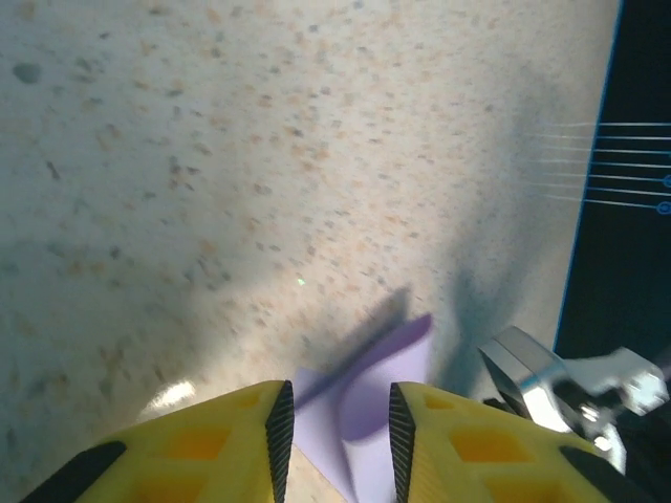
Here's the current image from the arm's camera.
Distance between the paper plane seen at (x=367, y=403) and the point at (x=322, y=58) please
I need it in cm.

11.0 cm

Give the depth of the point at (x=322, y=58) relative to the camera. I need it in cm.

11.0 cm

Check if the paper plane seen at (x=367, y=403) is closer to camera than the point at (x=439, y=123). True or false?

true

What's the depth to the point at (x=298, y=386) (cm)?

12.9 cm

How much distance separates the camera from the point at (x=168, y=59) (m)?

0.078 m

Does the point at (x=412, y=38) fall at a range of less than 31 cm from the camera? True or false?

true

